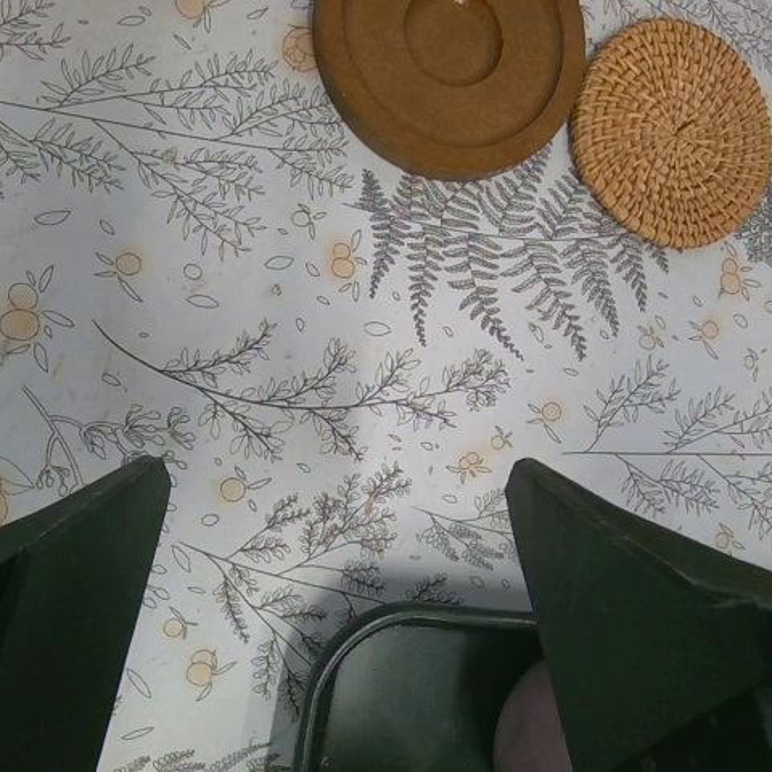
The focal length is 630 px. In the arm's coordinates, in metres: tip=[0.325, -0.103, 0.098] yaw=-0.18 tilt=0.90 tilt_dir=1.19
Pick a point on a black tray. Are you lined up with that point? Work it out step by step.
Black tray: at (367, 722)
Going straight down, the gripper lands at: (280, 443)
Error right in the picture ≈ 0.034 m
Error up in the picture ≈ -0.111 m
Picture right, in the arm's axes = (cos(yaw), sin(yaw)) = (cos(-0.18), sin(-0.18)) = (0.984, -0.179)
Picture up, in the arm's axes = (-sin(yaw), cos(yaw)) = (0.179, 0.984)
Move = error right × picture right + error up × picture up = 0.034 × (0.984, -0.179) + (-0.111) × (0.179, 0.984) = (0.014, -0.115) m
Goal = tip + move = (0.325, -0.103) + (0.014, -0.115) = (0.339, -0.218) m
Distance to move = √(0.014² + (-0.115)²) = 0.116 m
Lined up (within 0.02 m)? 0.116 ≥ 0.02, so no
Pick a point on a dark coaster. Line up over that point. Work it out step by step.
Dark coaster: at (455, 87)
Going straight down, the gripper lands at: (280, 443)
Error right in the picture ≈ 0.066 m
Error up in the picture ≈ 0.137 m
Picture right, in the arm's axes = (cos(yaw), sin(yaw)) = (cos(-0.18), sin(-0.18)) = (0.984, -0.179)
Picture up, in the arm's axes = (-sin(yaw), cos(yaw)) = (0.179, 0.984)
Move = error right × picture right + error up × picture up = 0.066 × (0.984, -0.179) + 0.137 × (0.179, 0.984) = (0.089, 0.123) m
Goal = tip + move = (0.325, -0.103) + (0.089, 0.123) = (0.414, 0.020) m
Distance to move = √(0.089² + 0.123²) = 0.152 m
Lined up already (within 0.02 m)? 0.152 ≥ 0.02, so no
